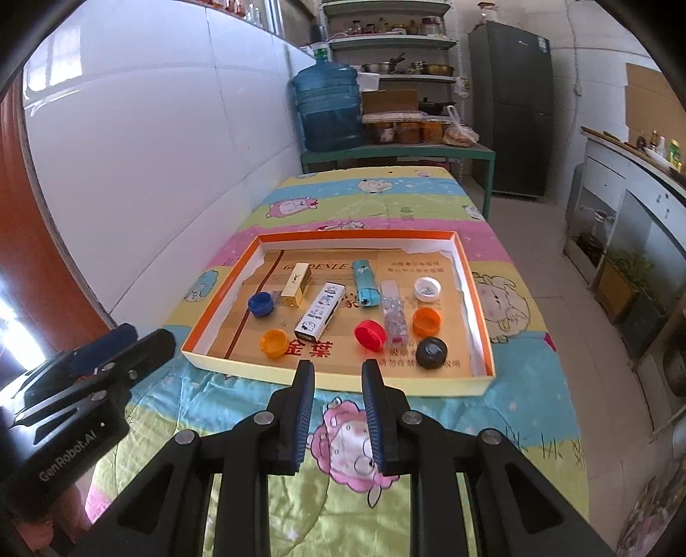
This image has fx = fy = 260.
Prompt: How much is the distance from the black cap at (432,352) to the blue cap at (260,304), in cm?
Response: around 20.2 cm

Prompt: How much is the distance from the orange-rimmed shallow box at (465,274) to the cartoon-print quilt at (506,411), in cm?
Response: around 16.1 cm

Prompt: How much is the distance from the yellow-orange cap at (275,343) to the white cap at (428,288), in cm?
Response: around 18.4 cm

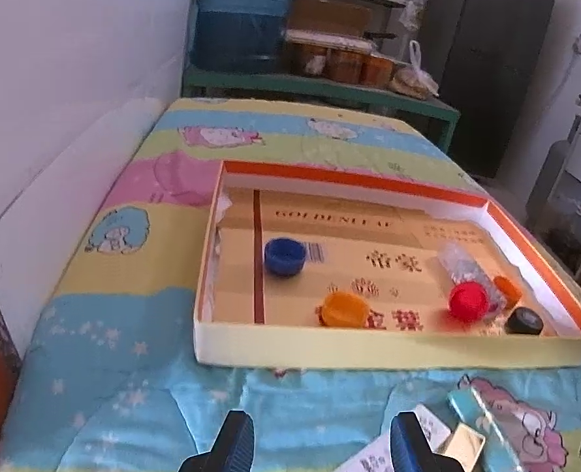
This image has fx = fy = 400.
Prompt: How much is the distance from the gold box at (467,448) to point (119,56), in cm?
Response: around 46.9 cm

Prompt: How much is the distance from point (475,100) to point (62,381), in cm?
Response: around 235.2 cm

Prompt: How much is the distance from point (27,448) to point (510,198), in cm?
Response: around 250.2 cm

